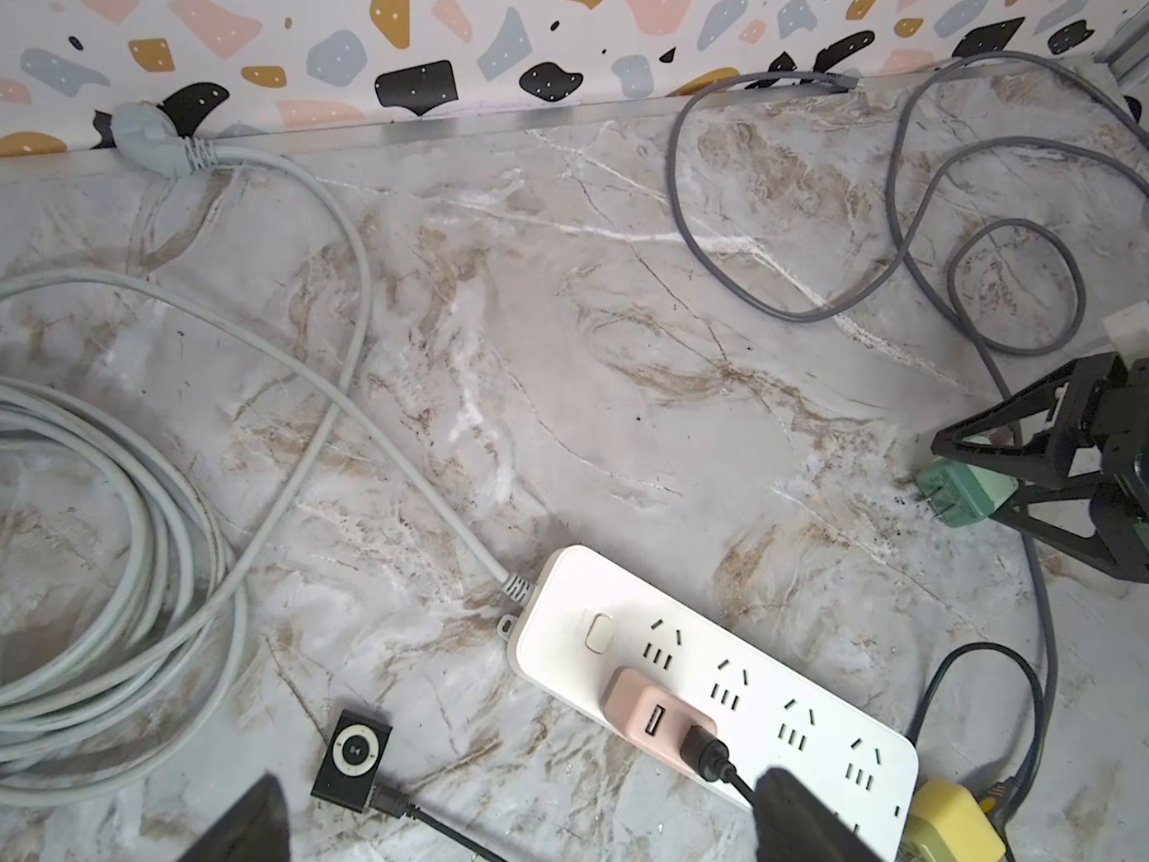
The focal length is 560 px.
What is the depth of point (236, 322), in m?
0.344
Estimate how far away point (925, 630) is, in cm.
35.6
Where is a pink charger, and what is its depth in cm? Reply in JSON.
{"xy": [659, 721], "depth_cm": 24.7}
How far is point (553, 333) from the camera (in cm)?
37.1
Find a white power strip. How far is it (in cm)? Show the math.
Pixel: (807, 710)
Edge pixels: (532, 598), (904, 820)
Span in the image = sqrt((904 - 532)**2 + (820 - 598)**2) = 433 px
Physical span ~ 23.1 cm
Distance = focal length * physical span / span in the image = 560 * 23.1 / 433 = 29.9 cm
